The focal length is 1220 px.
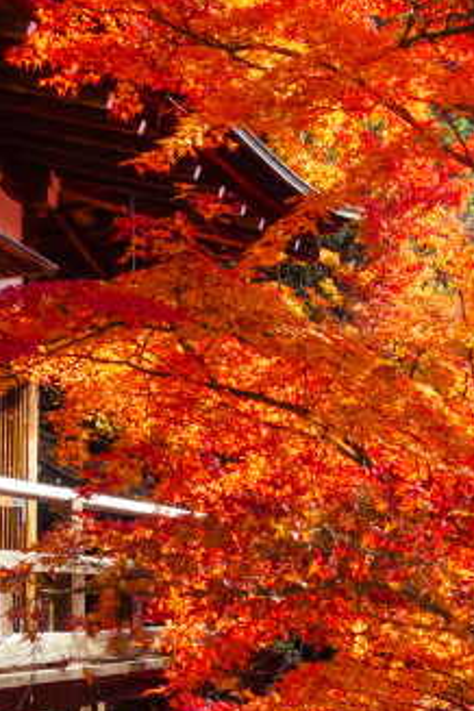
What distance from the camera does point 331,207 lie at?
10059 millimetres

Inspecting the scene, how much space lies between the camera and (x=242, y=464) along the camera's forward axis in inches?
376

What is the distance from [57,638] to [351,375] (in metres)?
2.56

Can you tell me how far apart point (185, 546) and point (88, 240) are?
564 centimetres

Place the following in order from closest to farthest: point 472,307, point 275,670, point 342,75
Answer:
point 342,75 → point 472,307 → point 275,670

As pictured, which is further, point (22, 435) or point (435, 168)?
point (435, 168)

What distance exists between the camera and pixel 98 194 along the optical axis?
35.7ft

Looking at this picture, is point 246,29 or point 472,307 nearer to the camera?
point 246,29

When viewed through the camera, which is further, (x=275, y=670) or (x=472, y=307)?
(x=275, y=670)

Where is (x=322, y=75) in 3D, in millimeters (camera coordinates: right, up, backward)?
(616, 2011, -8574)

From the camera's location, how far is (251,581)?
7505mm

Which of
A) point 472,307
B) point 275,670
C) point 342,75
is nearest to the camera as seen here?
point 342,75

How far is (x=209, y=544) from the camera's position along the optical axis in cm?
723

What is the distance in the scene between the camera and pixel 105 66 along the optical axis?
25.5 feet

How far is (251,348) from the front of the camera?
29.9ft

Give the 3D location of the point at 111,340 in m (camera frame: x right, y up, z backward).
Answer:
(-0.88, 0.12, -8.70)

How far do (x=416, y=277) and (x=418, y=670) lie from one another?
8.61 metres

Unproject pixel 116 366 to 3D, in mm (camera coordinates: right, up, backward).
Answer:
(-915, -72, -9347)

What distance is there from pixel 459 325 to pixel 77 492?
15.3 feet

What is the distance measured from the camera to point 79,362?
354 inches

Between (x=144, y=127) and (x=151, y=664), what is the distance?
4.31m

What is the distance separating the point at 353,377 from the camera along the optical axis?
27.7 feet

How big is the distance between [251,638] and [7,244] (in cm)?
371
